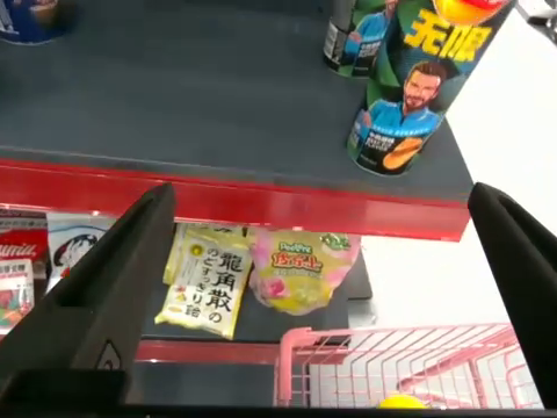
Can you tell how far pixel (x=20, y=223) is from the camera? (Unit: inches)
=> around 26.6 inches
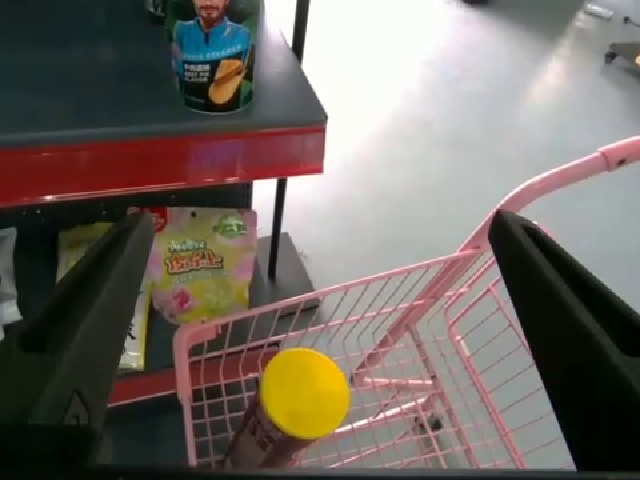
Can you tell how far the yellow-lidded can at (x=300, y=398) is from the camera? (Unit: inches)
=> around 12.8 inches
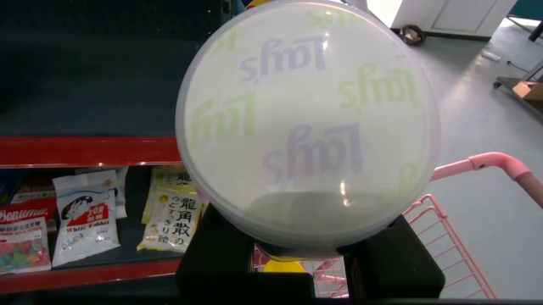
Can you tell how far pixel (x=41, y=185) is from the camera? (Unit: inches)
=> around 28.3 inches
